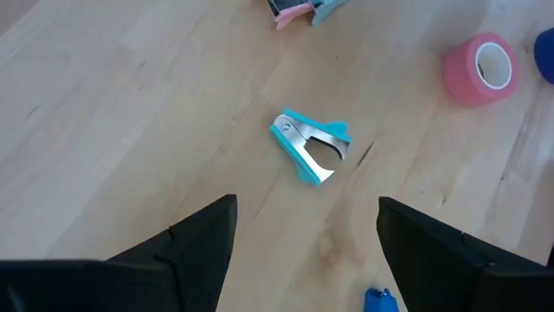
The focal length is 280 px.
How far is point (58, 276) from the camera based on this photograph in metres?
0.04

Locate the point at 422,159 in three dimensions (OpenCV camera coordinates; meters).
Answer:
(0.124, 0.001, 0.242)

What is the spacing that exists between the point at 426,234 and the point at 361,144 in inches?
6.16

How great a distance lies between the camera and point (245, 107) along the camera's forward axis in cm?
20.1

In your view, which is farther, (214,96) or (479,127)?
(479,127)

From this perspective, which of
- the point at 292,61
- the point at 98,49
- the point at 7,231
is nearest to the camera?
the point at 7,231

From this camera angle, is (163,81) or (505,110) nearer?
(163,81)

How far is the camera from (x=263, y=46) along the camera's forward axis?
0.686 feet

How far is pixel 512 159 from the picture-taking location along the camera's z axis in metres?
0.27

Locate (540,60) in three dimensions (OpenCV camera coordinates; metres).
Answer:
(0.276, -0.104, 0.294)

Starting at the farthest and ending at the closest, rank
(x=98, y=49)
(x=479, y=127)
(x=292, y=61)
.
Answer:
(x=479, y=127) → (x=292, y=61) → (x=98, y=49)

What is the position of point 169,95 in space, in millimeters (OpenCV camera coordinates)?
(-74, -42, 186)

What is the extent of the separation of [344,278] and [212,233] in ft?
0.54

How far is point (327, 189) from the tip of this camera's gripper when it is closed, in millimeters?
107

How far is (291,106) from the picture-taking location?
0.21m

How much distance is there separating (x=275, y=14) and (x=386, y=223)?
16.7 cm

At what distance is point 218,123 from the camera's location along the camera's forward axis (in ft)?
0.64

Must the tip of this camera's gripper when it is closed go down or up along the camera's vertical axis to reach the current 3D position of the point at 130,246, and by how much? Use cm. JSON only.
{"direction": "down", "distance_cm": 3.5}

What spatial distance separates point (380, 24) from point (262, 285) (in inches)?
9.15

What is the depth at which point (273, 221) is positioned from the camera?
0.653 feet

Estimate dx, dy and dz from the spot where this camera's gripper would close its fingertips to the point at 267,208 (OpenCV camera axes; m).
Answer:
(-0.018, 0.016, 0.089)

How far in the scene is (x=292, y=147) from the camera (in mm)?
192

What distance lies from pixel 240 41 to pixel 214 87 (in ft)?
0.13

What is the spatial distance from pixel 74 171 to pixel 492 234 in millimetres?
339

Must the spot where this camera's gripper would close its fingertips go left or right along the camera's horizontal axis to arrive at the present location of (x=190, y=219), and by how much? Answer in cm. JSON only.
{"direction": "left", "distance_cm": 3.6}

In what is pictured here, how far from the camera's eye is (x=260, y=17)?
8.30 inches
